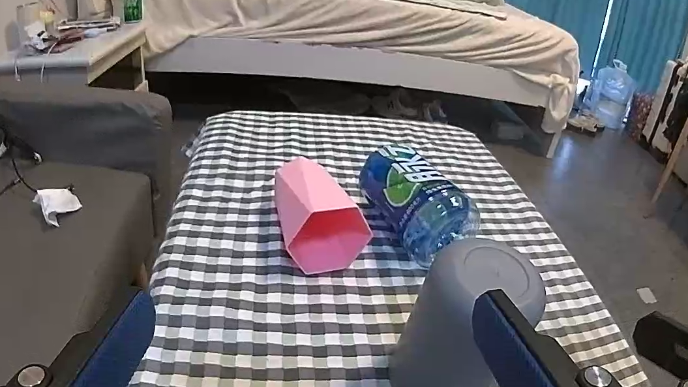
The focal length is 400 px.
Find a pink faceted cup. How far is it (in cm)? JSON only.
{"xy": [318, 216], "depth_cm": 29.2}
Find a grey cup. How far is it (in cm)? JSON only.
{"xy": [458, 327], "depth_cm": 17.7}
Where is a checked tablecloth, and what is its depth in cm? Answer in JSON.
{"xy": [276, 386], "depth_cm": 22.9}
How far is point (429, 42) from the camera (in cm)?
144.1
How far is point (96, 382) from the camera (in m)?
0.07
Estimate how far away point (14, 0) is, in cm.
92.1
